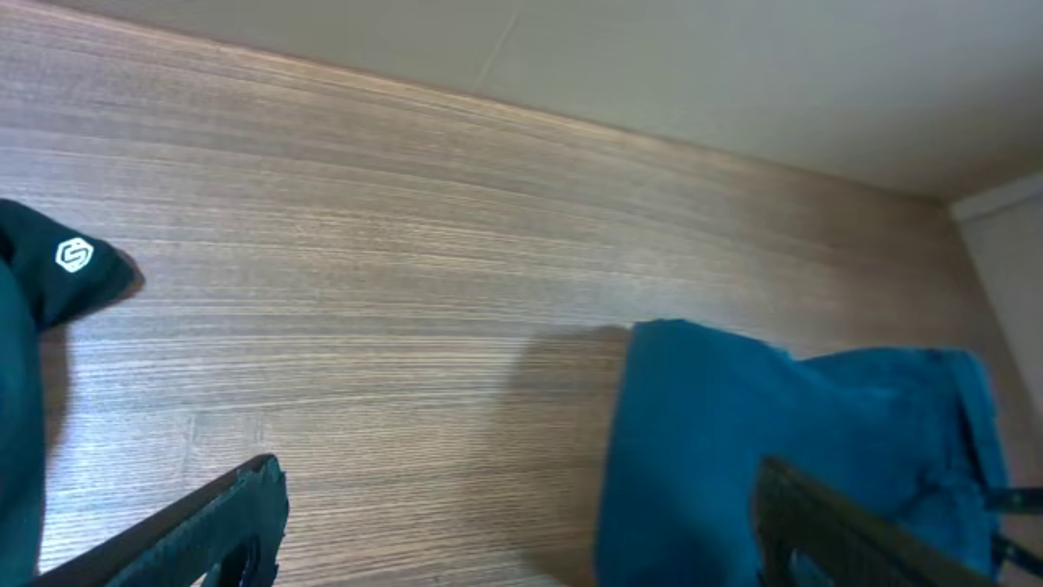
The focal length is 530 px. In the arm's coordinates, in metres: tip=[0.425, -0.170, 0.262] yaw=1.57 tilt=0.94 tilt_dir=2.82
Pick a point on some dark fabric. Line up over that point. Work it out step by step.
Dark fabric: at (67, 274)
Going straight down, the gripper lands at: (345, 513)
Gap right in the image ≈ -0.171 m
Gap up in the image ≈ 0.122 m
Image right, in the arm's axes = (cos(yaw), sin(yaw)) = (cos(1.57), sin(1.57)) = (0.001, 1.000)
Image up, in the arm's axes = (-sin(yaw), cos(yaw)) = (-1.000, 0.001)
Move = gap right * image right + gap up * image up = -0.171 * (0.001, 1.000) + 0.122 * (-1.000, 0.001) = (-0.122, -0.171) m
New position = tip + move = (0.425, -0.170) + (-0.122, -0.171) = (0.303, -0.341) m
Distance to move = sqrt((-0.122)^2 + (-0.171)^2) = 0.210 m
Lined up already (within 0.02 m)? 0.210 >= 0.02, so no
